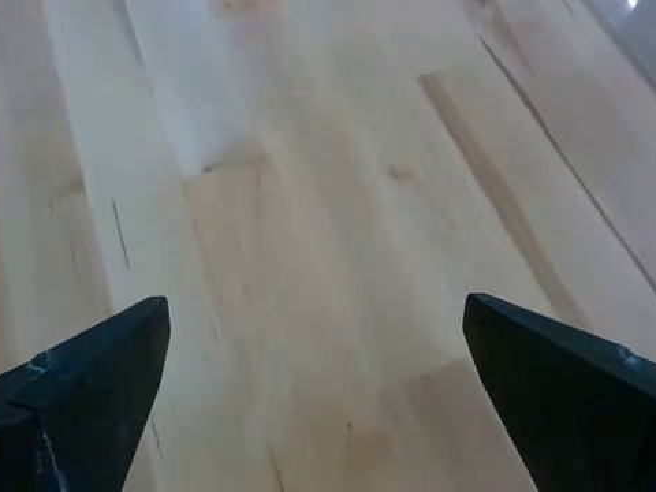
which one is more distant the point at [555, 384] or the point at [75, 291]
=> the point at [75, 291]
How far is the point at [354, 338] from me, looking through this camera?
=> 190 mm
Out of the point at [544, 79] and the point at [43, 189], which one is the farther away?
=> the point at [544, 79]
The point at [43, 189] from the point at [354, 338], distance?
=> 164 mm
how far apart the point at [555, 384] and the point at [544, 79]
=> 207 mm
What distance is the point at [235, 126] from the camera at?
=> 222 mm
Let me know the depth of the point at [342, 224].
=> 207 mm
